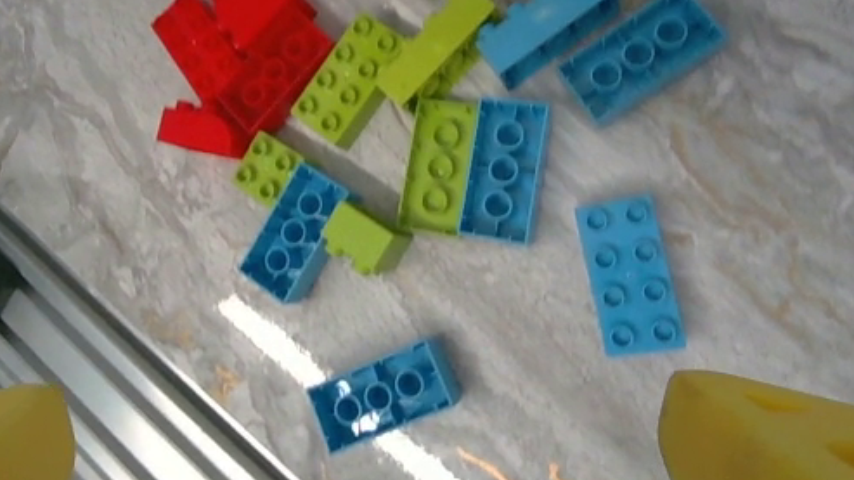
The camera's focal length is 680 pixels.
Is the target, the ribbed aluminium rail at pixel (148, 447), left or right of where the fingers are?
Left, I think.

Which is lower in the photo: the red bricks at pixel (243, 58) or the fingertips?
The fingertips are lower in the photo.

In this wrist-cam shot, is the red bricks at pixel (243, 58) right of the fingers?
No.

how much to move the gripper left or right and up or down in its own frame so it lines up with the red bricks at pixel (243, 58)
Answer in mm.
Move 61 mm left and 37 mm down.

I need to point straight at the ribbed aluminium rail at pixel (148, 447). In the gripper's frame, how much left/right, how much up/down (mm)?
Go 115 mm left and 231 mm down.

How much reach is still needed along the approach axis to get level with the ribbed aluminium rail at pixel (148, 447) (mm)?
196 mm forward.

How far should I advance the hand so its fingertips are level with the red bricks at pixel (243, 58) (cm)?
That'd be 28.2 cm.

